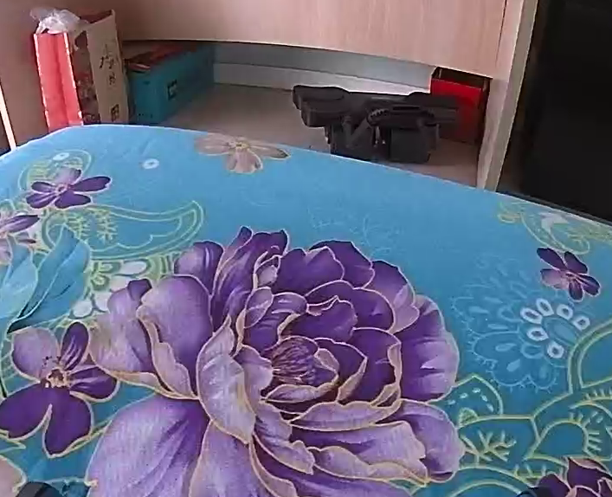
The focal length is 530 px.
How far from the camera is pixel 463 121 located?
1.342 meters

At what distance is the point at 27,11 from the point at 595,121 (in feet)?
4.759

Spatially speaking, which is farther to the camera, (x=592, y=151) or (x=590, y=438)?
(x=592, y=151)

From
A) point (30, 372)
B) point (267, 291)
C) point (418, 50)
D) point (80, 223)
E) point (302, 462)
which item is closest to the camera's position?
point (302, 462)

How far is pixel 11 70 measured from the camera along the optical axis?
3.979 feet

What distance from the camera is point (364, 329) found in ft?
0.933

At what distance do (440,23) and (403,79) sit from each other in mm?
303

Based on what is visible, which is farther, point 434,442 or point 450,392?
point 450,392

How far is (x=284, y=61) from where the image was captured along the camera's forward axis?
5.415ft

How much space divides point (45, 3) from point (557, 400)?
152.5 cm

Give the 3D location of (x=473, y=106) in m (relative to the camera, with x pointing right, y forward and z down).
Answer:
(0.443, 1.336, -0.388)

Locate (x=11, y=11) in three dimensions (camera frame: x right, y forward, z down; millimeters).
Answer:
(-752, 1150, -657)

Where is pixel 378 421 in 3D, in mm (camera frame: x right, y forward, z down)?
(35, 239, 80)

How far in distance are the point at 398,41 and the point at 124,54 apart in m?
0.785

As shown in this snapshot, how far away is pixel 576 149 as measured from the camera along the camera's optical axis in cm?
114.7

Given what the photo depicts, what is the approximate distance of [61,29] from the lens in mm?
1137

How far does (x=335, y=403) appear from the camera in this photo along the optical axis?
0.246 meters

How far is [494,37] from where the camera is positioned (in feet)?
4.025

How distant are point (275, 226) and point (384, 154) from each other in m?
0.990

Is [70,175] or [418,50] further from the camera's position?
[418,50]

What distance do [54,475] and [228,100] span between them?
1.536 m

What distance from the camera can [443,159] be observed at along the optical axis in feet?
4.314

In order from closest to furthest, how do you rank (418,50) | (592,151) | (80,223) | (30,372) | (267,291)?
(30,372)
(267,291)
(80,223)
(592,151)
(418,50)
